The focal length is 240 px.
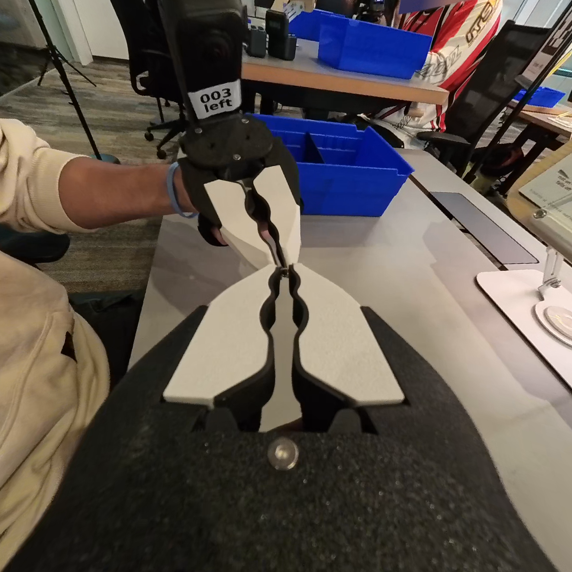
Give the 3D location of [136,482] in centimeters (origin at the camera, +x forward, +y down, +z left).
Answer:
(4.5, 3.6, 2.7)

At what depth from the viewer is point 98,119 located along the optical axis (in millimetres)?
2313

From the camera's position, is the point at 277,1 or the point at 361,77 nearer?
the point at 361,77

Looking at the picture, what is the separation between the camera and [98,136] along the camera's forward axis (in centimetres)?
209.7

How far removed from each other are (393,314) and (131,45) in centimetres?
241.3

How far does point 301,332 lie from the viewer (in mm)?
83

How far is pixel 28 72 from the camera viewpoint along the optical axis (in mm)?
2754

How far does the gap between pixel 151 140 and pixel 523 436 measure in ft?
9.176

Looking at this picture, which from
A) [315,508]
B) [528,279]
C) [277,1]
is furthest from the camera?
[277,1]

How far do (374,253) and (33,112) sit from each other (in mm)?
3459

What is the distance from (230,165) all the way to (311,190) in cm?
25.3

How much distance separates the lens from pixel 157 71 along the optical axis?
165.8cm

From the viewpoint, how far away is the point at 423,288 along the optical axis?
0.382 m

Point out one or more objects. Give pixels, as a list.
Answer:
- nut (284, 272)

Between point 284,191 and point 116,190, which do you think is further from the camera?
point 116,190

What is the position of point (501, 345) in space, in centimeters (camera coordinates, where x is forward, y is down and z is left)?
(33.1, 8.1, -29.2)

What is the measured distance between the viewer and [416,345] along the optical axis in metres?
0.312

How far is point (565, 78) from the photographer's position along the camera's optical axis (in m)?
4.500
